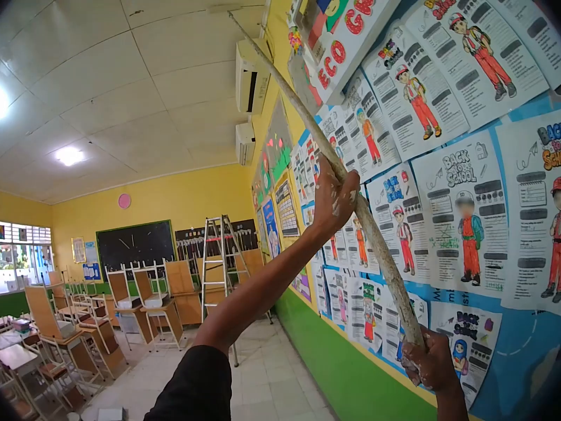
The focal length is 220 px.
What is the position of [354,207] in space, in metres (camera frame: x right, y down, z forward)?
(0.118, -0.004, 0.331)

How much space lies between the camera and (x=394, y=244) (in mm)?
539

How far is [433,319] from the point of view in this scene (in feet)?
1.240

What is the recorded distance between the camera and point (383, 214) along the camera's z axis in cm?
56.5

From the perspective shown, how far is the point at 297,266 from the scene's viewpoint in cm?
33.3

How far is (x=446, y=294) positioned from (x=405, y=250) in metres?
0.168

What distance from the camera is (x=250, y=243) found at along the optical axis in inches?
197.58

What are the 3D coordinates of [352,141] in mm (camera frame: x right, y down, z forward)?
(238, -224, 653)

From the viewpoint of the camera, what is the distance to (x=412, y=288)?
47.1 cm

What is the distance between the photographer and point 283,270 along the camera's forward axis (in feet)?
1.060

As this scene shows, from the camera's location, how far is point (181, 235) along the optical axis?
186.60 inches

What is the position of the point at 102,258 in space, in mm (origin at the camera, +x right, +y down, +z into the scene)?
(-5249, 1486, 4643)

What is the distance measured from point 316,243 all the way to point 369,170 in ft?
1.199

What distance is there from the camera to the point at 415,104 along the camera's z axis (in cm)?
35.8
